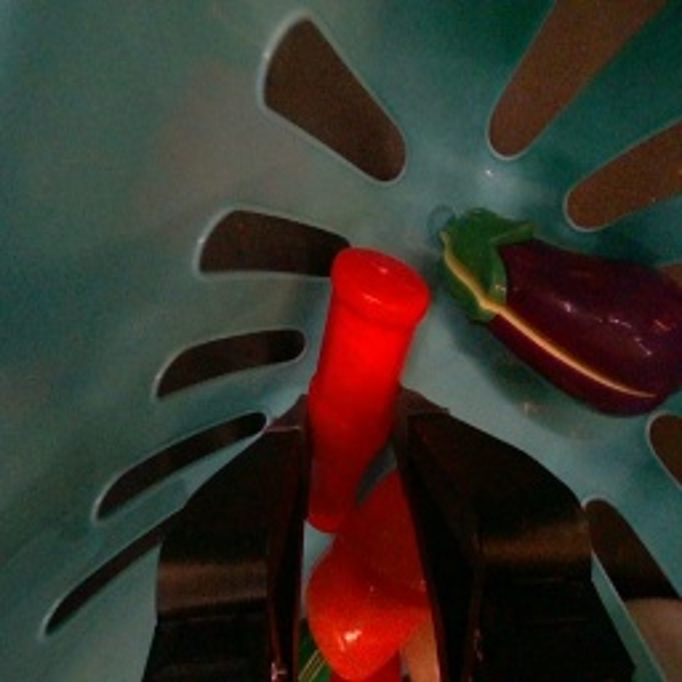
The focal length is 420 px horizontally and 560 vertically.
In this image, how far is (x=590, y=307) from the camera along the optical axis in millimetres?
118

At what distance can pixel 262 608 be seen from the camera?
0.070 metres

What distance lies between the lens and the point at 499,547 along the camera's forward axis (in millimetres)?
71

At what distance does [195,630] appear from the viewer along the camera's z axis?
0.226 ft

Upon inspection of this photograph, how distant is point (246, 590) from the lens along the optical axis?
69 millimetres

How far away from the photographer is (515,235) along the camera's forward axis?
0.424 feet

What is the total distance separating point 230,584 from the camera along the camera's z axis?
69 millimetres

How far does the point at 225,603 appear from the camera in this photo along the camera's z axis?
0.227 ft

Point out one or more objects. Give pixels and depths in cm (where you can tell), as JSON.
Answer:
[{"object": "ketchup", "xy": [360, 376]}, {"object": "teal basket", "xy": [161, 243]}, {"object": "purple toy eggplant", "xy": [571, 307], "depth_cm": 11.9}]
